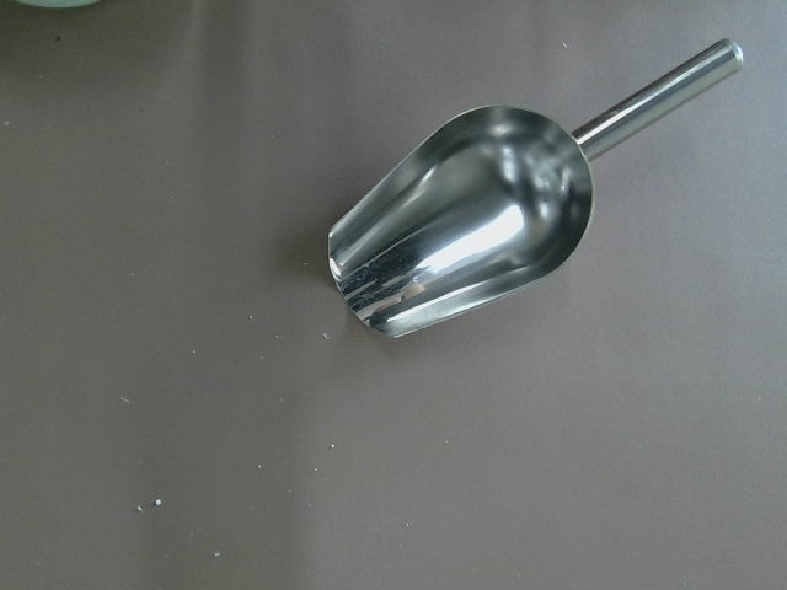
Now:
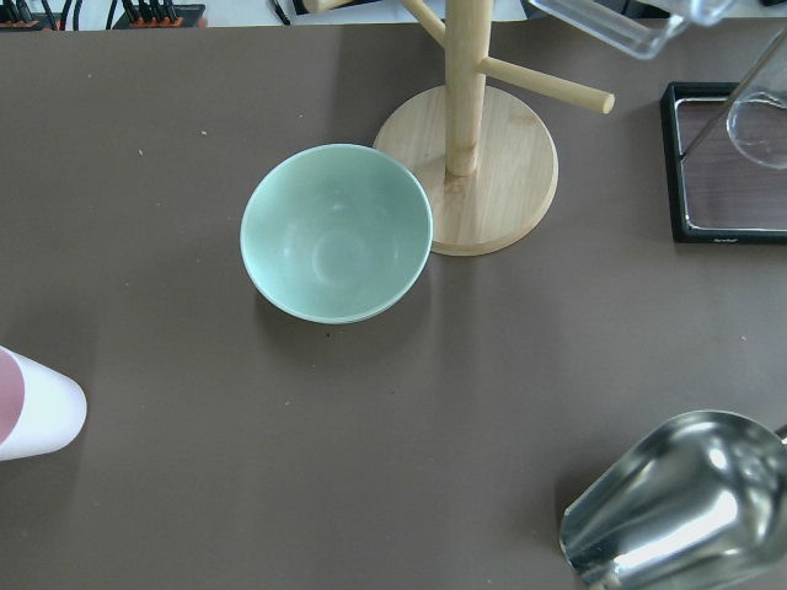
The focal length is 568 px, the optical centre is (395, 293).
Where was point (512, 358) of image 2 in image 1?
[290, 66]
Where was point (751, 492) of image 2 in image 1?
[542, 202]
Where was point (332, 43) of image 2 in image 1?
out of view
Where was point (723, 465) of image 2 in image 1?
[512, 175]
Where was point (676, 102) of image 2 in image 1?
out of view
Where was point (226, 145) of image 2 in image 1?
out of view
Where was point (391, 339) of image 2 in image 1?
[140, 43]
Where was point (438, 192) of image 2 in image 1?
out of view
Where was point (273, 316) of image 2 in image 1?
out of view
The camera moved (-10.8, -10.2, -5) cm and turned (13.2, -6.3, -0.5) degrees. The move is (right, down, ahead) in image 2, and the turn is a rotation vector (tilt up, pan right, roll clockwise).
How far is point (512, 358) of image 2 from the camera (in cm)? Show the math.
Same point in image 1: (290, 66)
Lens distortion: small
With the camera's turn undone = (290, 66) rotated by (-13.2, 6.3, 0.5) degrees = (359, 209)
Parallax in x = 359 - 512 = -153 px
Pixels from centre = 359 - 395 = -36 px
Depth = (focal length * move right - pixels from centre * move ahead) / parallax = (568 * (-10.8) - (-36) * (-5)) / (-153) = (-6134.4 - 180) / (-153) = -6314.4 / (-153) = 41.3 cm
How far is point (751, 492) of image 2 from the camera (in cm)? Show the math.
Same point in image 1: (542, 202)
Lens distortion: small
With the camera's turn undone = (542, 202) rotated by (-13.2, 6.3, 0.5) degrees = (609, 335)
Parallax in y = 335 - 492 = -157 px
Pixels from centre = 335 - 293 = 42 px
Depth = (focal length * move down - pixels from centre * move ahead) / parallax = (568 * (-10.2) - 42 * (-5)) / (-157) = (-5793.6 - (-210)) / (-157) = -5583.6 / (-157) = 35.6 cm
